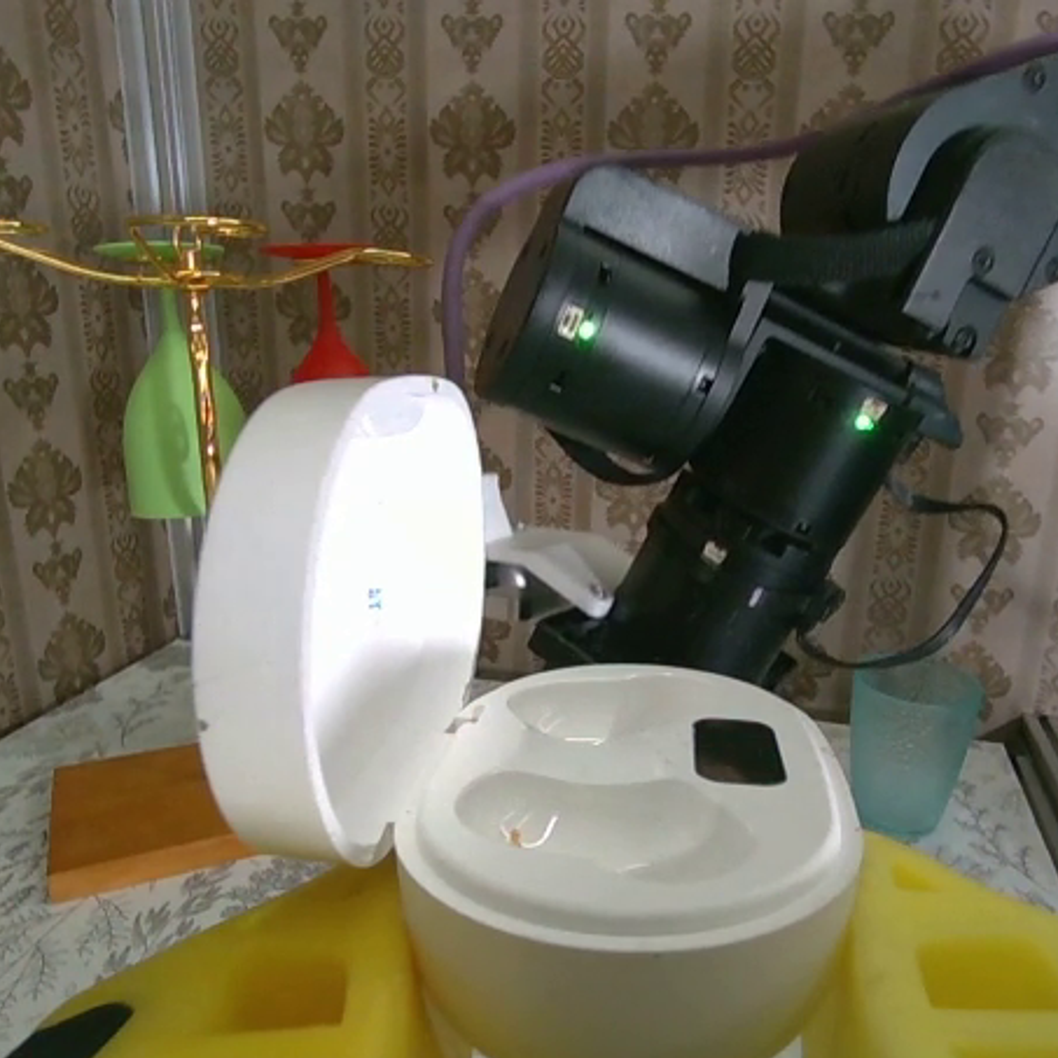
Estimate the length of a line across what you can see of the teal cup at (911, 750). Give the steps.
Real size ≈ 6.7 cm
Edge pixels: (851, 750), (965, 750)
Apparent size = 965 - 851 = 114 px
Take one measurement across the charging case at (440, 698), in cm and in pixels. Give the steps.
Real size ≈ 5.8 cm
Edge pixels: (220, 492), (796, 1032)
Apparent size = √((796 - 220)² + (1032 - 492)²) = 790 px
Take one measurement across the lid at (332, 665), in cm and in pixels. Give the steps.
Real size ≈ 3.7 cm
Edge pixels: (313, 859), (361, 380)
Apparent size = √((361 - 313)² + (859 - 380)²) = 481 px
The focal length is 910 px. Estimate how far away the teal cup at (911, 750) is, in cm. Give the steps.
Distance = focal length × real size / apparent size = 910 × 6.7 / 114 = 53.5 cm
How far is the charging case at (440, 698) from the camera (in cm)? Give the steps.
Distance = focal length × real size / apparent size = 910 × 5.8 / 790 = 6.7 cm
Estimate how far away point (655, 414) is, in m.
0.242
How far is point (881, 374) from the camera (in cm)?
25.8
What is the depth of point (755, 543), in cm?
26.6
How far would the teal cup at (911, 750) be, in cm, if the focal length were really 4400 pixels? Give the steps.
Distance = focal length × real size / apparent size = 4400 × 6.7 / 114 = 258.6 cm
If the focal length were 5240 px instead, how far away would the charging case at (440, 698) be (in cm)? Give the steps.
Distance = focal length × real size / apparent size = 5240 × 5.8 / 790 = 38.5 cm
